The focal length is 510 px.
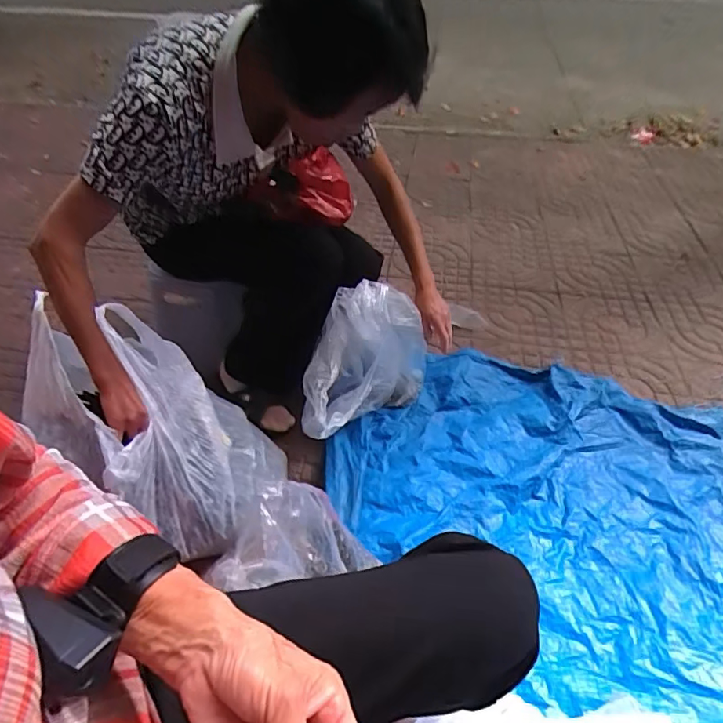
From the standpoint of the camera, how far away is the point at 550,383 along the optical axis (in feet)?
3.86

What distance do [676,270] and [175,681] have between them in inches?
70.13

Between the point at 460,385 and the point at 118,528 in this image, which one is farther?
the point at 460,385

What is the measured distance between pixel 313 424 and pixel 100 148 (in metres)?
0.56

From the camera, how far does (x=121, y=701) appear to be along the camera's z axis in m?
0.34

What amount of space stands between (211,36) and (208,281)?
1.495 ft

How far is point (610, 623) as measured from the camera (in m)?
0.81

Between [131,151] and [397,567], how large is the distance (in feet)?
2.03

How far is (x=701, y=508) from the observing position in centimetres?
96.3

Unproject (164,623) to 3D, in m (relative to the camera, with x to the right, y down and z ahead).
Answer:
(-0.116, 0.154, 0.302)

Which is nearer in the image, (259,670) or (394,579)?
(259,670)

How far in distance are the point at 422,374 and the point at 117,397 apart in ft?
2.17

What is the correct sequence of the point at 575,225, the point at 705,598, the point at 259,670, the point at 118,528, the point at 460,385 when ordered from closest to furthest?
1. the point at 259,670
2. the point at 118,528
3. the point at 705,598
4. the point at 460,385
5. the point at 575,225

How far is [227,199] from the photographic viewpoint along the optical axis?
845mm

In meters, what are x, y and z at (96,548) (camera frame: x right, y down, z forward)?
(-0.163, 0.115, 0.316)

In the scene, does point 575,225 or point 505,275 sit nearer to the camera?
point 505,275

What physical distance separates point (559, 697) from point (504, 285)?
1.04 meters

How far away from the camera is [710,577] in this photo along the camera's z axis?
866 mm

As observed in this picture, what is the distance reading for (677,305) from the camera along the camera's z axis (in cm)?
148.0

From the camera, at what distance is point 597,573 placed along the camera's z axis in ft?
2.85

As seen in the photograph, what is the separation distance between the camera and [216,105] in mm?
729

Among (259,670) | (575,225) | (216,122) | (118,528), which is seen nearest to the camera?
(259,670)

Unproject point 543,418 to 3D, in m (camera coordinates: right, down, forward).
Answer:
(0.385, 0.120, 1.085)
